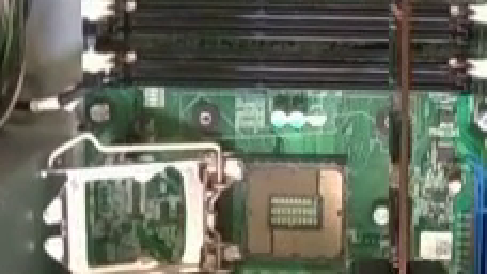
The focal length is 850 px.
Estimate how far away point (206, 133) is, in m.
0.35
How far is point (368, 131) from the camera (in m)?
0.34
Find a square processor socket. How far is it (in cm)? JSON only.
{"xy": [297, 200], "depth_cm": 34.7}
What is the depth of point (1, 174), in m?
0.30
